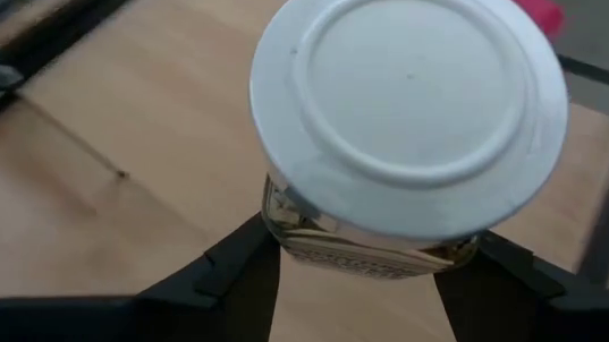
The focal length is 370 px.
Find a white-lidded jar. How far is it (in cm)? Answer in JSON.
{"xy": [409, 91], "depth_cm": 5.1}
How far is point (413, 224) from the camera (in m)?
0.049
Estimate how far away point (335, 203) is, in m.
0.050
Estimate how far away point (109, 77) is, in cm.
30.0
